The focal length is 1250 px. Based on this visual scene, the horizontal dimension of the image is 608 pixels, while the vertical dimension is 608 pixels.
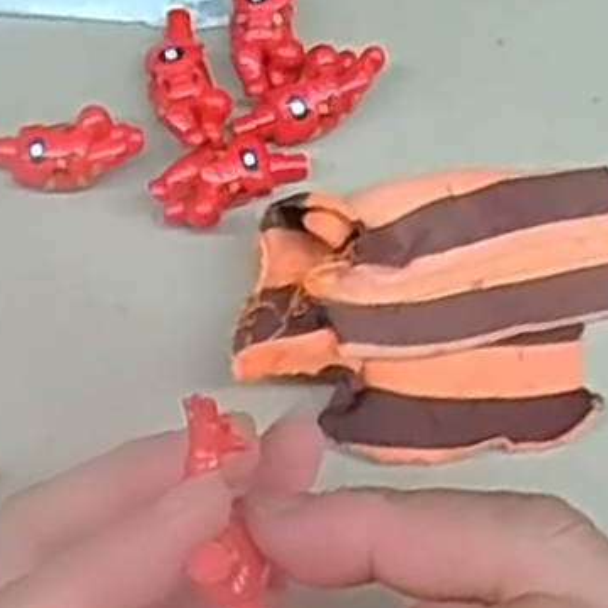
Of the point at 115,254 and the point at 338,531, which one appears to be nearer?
the point at 338,531

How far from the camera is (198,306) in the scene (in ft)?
1.039

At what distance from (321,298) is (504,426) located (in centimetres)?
5.5

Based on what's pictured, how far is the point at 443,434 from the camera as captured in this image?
12.26 inches

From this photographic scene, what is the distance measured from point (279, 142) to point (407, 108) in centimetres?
4.0

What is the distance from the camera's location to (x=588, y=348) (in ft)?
1.066

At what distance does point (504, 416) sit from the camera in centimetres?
31.5

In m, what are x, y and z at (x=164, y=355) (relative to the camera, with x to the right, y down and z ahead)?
(-0.035, 0.013, 0.311)

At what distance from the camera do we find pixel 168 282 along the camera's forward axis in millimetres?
318

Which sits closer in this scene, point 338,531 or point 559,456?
point 338,531

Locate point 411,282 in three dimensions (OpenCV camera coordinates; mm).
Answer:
(27, -5, 321)

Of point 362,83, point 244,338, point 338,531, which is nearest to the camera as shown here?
point 338,531

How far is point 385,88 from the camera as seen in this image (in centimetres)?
34.4

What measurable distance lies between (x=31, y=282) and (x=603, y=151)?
157mm

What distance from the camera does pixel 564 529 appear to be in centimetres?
18.7

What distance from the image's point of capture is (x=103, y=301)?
0.317 metres

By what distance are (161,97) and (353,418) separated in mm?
97

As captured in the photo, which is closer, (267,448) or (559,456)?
(267,448)

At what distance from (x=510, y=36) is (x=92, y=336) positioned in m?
0.143

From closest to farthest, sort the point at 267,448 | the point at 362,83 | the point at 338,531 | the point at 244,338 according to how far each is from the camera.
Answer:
the point at 338,531, the point at 267,448, the point at 244,338, the point at 362,83

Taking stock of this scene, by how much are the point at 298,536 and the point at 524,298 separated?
14.2 centimetres

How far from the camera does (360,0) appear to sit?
1.141 feet

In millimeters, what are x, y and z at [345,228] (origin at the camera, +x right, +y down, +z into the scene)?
(10, -18, 306)
